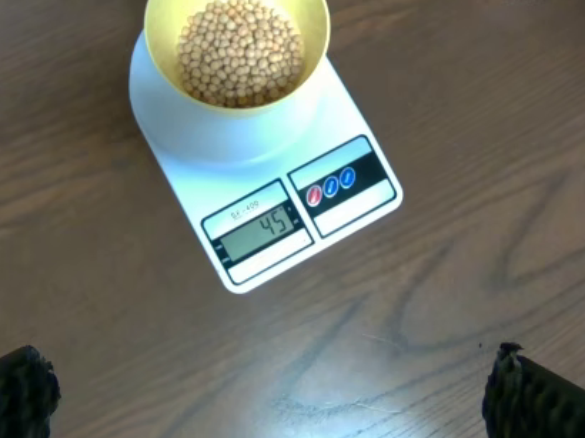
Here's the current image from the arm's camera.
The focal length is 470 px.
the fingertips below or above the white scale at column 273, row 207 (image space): Below.
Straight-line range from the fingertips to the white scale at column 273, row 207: 9.9 in.
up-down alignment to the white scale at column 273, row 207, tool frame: 2.8 in down.
